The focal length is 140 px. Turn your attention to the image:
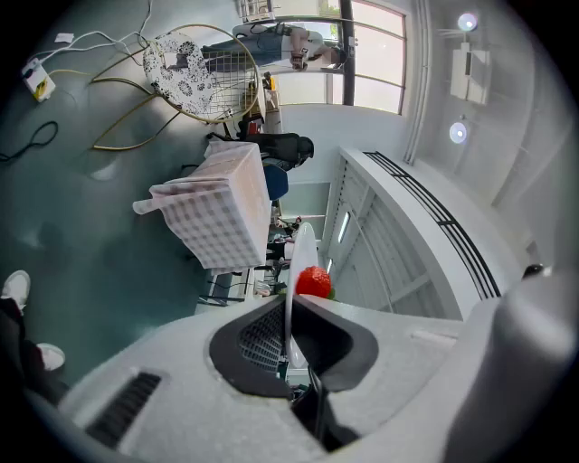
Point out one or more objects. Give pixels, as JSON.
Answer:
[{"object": "plate", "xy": [295, 262]}, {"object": "strawberry", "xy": [314, 283]}]

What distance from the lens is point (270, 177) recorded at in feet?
5.260

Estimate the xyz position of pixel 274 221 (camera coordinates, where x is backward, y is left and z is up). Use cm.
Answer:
(-549.7, 61.9, 32.6)

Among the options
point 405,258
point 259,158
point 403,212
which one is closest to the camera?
point 259,158

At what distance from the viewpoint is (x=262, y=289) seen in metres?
1.266

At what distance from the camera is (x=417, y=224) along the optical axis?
134.1cm

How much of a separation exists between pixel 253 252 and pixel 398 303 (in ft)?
8.445

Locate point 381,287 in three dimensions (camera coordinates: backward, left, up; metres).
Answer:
(-2.416, -1.905, -1.213)

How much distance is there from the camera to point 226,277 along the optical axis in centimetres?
132.4

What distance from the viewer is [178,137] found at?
782mm

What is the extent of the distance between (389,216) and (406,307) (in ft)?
5.308

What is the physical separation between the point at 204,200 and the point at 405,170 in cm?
466.8

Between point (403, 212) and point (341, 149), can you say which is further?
point (341, 149)

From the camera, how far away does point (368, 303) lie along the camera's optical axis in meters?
2.856

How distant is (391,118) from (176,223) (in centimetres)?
537.6

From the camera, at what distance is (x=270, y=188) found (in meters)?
1.637

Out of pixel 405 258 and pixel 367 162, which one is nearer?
pixel 405 258

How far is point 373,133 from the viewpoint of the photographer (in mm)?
3259
